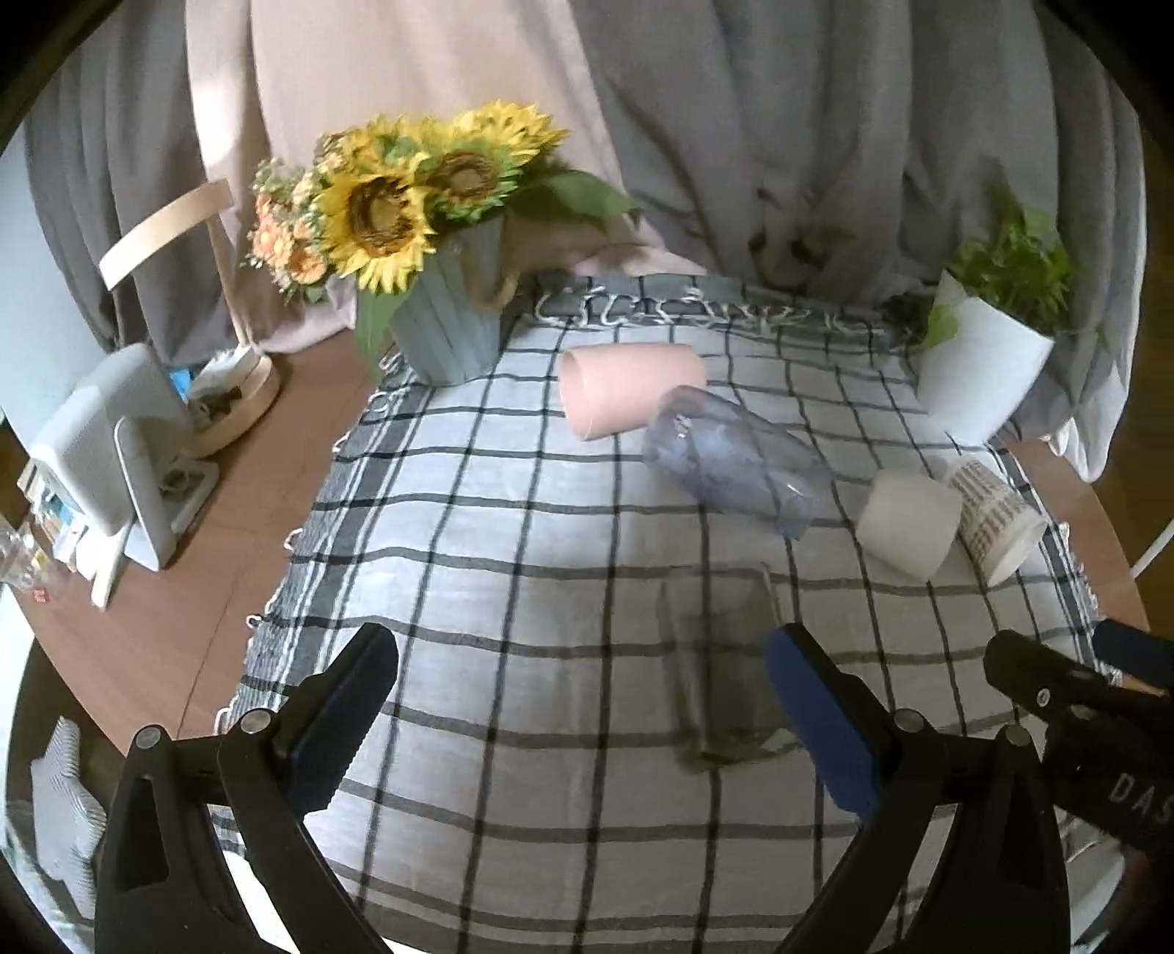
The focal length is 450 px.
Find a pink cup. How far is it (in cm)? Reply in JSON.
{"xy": [628, 390], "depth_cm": 32.5}
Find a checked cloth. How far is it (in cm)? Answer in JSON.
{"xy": [514, 558], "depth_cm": 29.1}
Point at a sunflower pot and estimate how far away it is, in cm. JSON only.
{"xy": [448, 323], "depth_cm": 37.0}
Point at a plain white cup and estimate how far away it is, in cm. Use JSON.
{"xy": [910, 525], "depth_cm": 23.3}
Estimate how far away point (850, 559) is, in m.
0.276
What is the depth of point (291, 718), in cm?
6.4
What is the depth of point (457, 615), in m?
0.267
